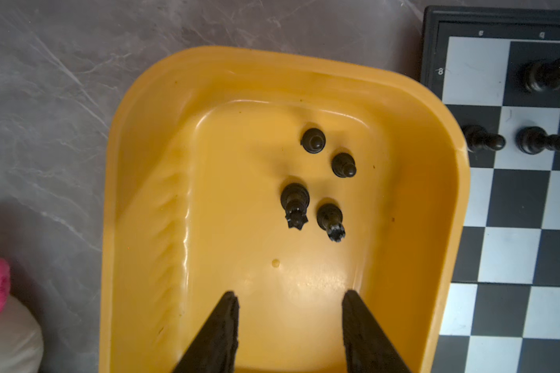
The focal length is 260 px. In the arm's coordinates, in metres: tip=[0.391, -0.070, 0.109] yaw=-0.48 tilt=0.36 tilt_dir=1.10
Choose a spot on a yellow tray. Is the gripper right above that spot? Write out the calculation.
Yellow tray: at (217, 112)
Going straight down, the gripper lands at: (288, 218)
Offset right in the image ≈ -0.046 m
Offset up in the image ≈ 0.069 m
Image right, in the arm's axes = (cos(yaw), sin(yaw)) = (cos(-0.48), sin(-0.48)) = (0.887, -0.462)
Image up, in the arm's axes = (-sin(yaw), cos(yaw)) = (0.462, 0.887)
Move = offset right × image right + offset up × image up = -0.046 × (0.887, -0.462) + 0.069 × (0.462, 0.887) = (-0.009, 0.082) m
Target = tip + move = (0.391, -0.070) + (-0.009, 0.082) = (0.382, 0.012) m
Length of the move = √((-0.009)² + 0.082²) = 0.082 m
Lined up (within 0.02 m)? 0.082 ≥ 0.02, so no
